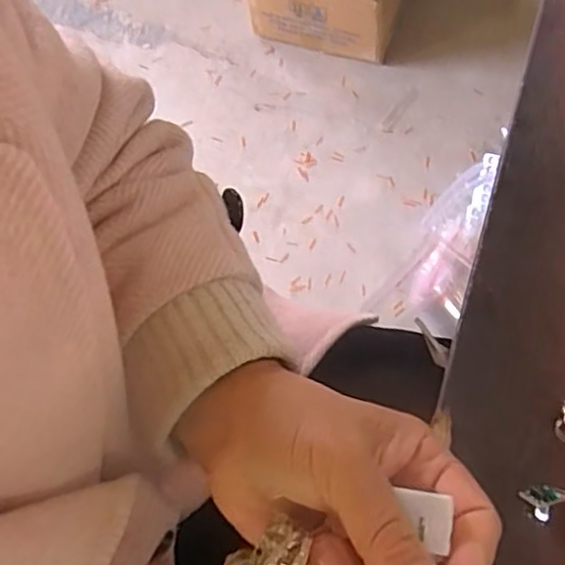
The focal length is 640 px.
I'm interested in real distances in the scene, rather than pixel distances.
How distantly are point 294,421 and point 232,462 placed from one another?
32mm

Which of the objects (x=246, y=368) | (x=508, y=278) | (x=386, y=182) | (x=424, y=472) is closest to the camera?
(x=424, y=472)

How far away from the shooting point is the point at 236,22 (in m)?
1.287

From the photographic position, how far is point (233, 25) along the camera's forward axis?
4.221 feet

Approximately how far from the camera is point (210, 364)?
284 millimetres

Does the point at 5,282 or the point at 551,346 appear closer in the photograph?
the point at 5,282

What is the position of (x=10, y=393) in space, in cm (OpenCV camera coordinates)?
(-9.1, 3.6, 23.4)

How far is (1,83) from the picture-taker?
21.0 centimetres

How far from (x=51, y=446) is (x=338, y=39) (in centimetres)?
105.8

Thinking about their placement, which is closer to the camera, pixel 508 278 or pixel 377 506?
pixel 377 506

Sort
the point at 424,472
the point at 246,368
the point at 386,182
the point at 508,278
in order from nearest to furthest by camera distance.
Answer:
the point at 424,472, the point at 246,368, the point at 508,278, the point at 386,182

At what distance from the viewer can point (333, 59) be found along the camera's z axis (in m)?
1.215

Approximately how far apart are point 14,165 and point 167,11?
123.3 cm

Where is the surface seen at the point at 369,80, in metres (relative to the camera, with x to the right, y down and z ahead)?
(0.169, -0.391, 1.189)

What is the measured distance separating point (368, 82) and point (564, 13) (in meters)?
0.846

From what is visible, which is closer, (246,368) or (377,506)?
(377,506)

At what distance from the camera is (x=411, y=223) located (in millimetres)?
1106

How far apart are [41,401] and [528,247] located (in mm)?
238

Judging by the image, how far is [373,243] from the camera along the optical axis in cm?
108.2

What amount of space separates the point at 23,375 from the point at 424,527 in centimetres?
15.0

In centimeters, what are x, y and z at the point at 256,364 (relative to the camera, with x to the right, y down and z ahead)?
(-1.0, 3.4, 29.1)

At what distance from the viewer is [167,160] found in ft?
1.176

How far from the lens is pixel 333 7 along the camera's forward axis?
3.521 feet
